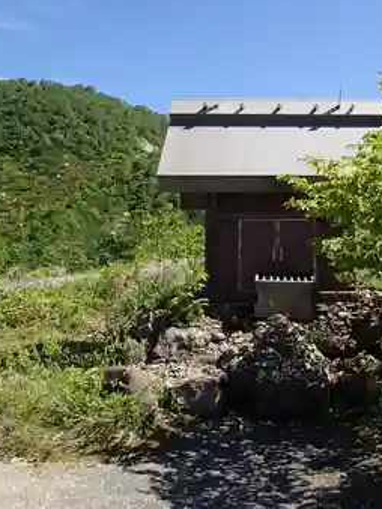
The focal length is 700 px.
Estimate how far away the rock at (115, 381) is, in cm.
692.4
